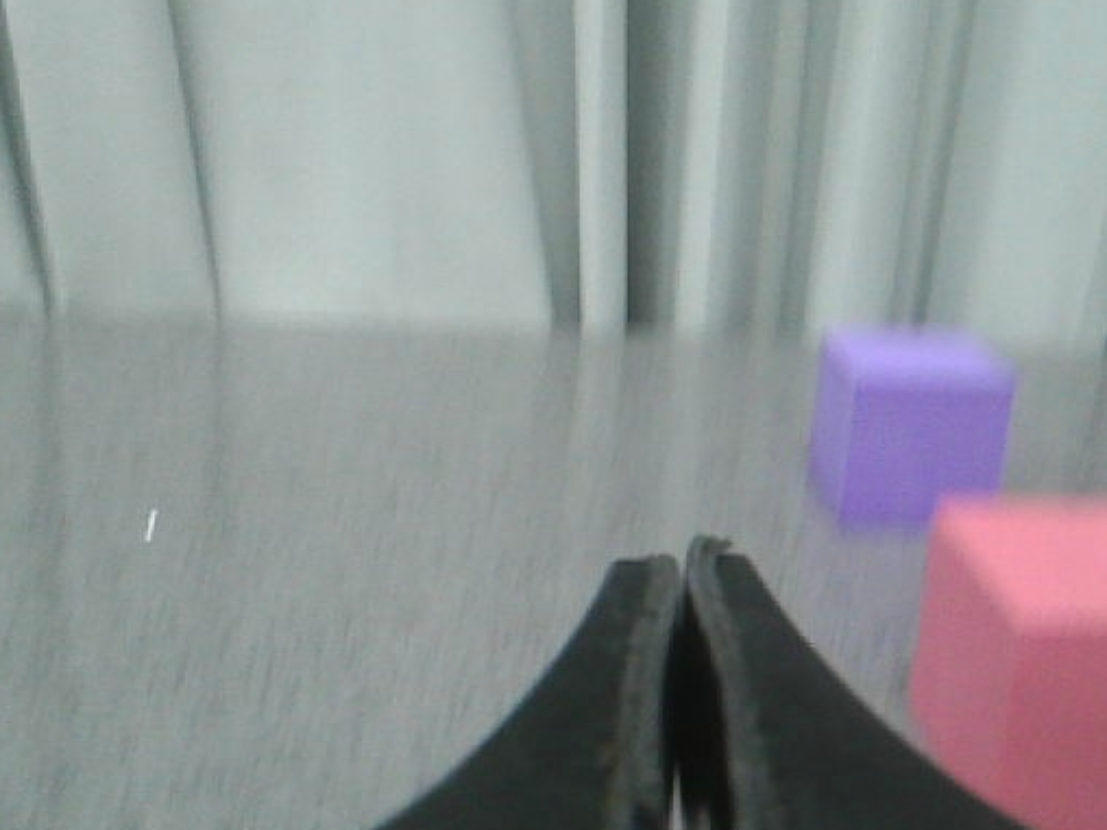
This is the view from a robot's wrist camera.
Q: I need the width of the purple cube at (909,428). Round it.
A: It measures about 8 centimetres.
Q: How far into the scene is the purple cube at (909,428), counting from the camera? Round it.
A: Depth: 40 centimetres.
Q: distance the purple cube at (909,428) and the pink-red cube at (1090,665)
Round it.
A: About 17 centimetres apart.
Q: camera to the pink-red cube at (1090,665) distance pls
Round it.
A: It's 24 centimetres away.
